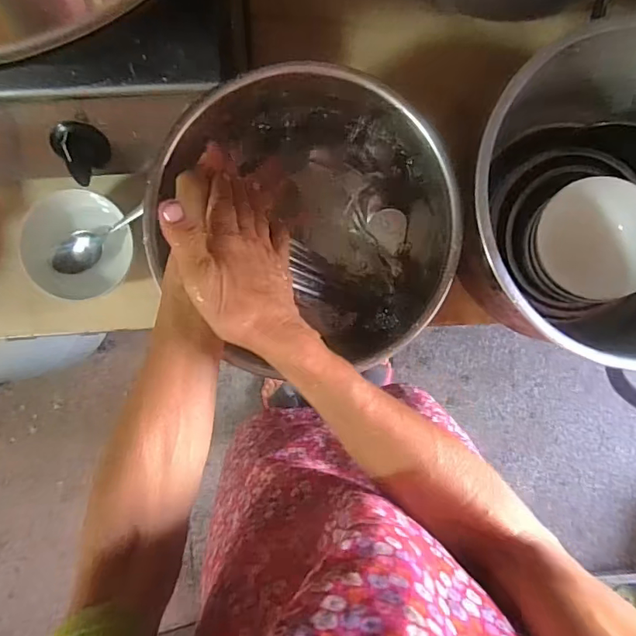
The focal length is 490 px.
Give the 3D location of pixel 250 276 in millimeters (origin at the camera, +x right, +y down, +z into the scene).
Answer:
(-46, -28, 334)

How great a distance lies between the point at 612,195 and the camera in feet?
1.557

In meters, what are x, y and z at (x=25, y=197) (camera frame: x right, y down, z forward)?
(-0.326, -0.134, 0.548)

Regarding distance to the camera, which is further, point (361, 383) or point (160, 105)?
point (160, 105)

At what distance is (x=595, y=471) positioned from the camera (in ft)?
4.532

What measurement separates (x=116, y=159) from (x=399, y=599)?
1.569ft

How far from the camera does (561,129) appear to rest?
0.485 meters

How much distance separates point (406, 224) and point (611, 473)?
50.58 inches

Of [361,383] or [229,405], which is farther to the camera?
[229,405]

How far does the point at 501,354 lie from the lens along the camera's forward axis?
134.4cm

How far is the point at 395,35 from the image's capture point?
0.550 m

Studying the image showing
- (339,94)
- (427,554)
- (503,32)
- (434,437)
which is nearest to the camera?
(427,554)

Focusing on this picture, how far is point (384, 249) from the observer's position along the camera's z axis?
1.603ft

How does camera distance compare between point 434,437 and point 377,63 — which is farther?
point 377,63

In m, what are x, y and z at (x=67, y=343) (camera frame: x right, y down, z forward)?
(-0.497, 0.050, 0.977)

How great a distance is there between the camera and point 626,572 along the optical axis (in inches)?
54.77

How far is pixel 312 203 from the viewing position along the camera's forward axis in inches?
18.84

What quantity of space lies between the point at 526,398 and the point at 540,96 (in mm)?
1029

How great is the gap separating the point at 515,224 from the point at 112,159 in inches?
16.20

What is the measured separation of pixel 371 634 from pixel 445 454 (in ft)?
0.542

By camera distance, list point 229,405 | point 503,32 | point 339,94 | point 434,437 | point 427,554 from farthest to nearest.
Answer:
point 229,405 → point 503,32 → point 339,94 → point 434,437 → point 427,554

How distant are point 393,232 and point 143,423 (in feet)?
0.957

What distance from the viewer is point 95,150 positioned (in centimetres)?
48.3
